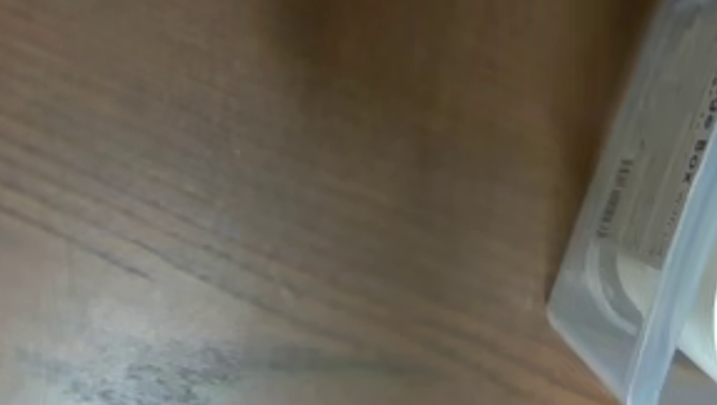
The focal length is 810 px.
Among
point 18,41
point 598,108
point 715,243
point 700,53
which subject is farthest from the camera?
point 598,108

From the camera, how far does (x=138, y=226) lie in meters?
0.27

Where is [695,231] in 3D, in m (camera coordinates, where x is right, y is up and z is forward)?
(0.081, -0.007, 0.189)

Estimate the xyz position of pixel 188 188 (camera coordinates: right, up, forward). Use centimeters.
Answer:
(-5.4, 0.4, 26.6)

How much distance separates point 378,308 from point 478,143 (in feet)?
0.22

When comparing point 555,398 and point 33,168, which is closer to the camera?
point 33,168

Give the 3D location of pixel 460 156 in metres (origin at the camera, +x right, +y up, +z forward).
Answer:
(0.035, 0.016, 0.276)

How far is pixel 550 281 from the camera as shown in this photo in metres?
0.28

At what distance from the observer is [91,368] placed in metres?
0.27

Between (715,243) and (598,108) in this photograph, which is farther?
(598,108)

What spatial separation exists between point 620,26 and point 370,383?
0.495ft

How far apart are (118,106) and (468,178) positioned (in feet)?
0.38

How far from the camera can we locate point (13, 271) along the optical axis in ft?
0.86

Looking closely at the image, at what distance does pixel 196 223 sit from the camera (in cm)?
26.8

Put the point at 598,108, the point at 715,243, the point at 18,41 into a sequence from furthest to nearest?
the point at 598,108 > the point at 18,41 > the point at 715,243

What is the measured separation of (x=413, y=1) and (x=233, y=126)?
0.236 ft

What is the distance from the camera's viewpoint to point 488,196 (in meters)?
0.28

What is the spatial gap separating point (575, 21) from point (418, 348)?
0.410 ft

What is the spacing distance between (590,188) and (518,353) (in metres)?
0.06

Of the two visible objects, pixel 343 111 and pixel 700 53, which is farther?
pixel 343 111

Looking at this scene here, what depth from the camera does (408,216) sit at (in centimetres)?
27.6

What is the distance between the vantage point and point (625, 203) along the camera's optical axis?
25.9cm

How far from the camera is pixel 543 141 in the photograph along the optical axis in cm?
27.8
